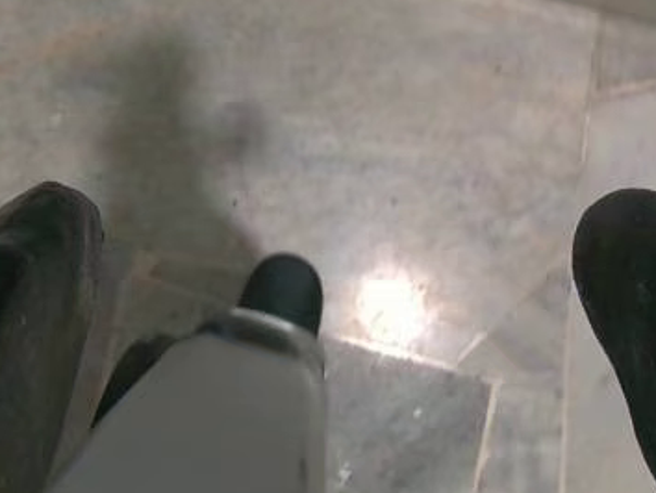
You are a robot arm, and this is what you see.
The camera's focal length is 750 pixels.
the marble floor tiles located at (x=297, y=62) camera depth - 24.4 inches
